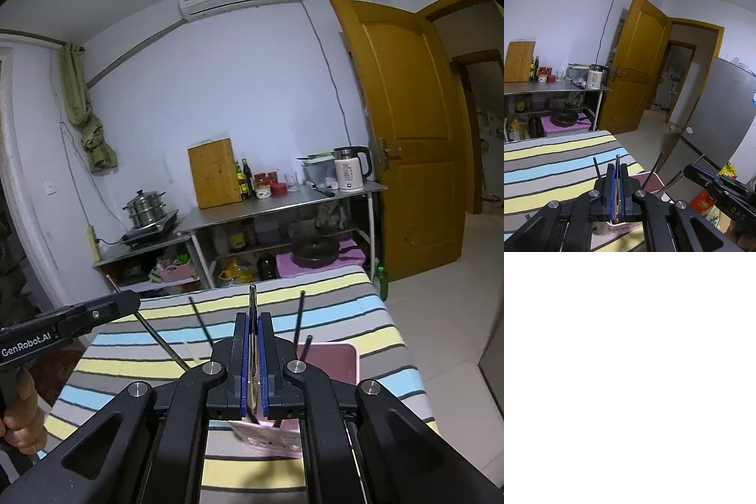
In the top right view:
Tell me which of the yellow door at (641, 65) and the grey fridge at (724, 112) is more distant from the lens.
The yellow door is further.

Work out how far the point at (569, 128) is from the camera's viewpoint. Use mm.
It's about 1188 mm away.

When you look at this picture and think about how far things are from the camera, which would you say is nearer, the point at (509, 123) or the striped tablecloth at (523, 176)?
That would be the striped tablecloth at (523, 176).

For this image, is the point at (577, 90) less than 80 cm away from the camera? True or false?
False

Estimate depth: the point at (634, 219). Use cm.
It's roughly 6.6 cm from the lens.

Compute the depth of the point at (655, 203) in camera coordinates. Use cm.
Somewhere near 6.7 cm.

